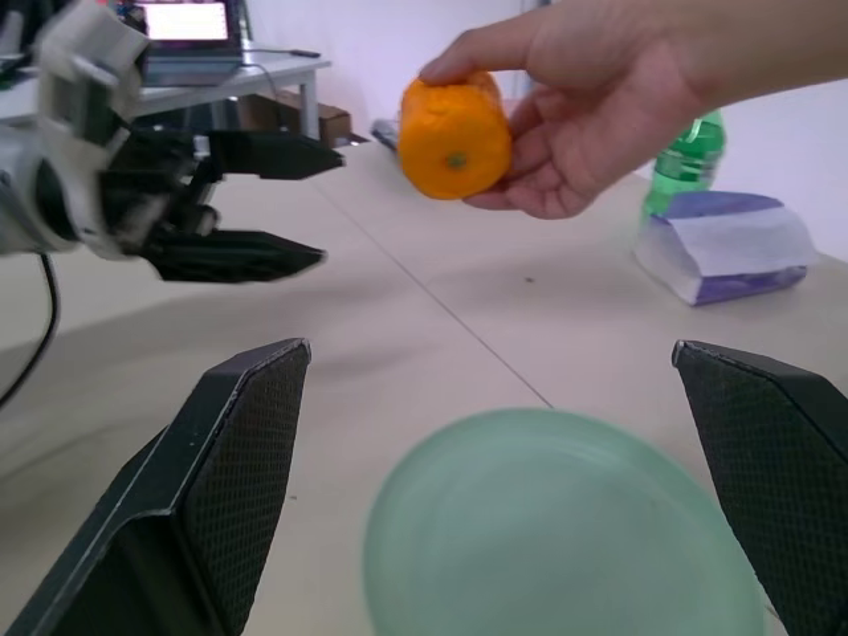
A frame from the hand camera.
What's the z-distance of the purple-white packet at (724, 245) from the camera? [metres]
0.477 metres
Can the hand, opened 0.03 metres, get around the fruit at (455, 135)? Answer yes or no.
no
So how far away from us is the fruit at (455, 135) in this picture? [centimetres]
25.8 centimetres
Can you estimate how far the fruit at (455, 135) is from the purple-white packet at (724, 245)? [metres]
0.345 metres
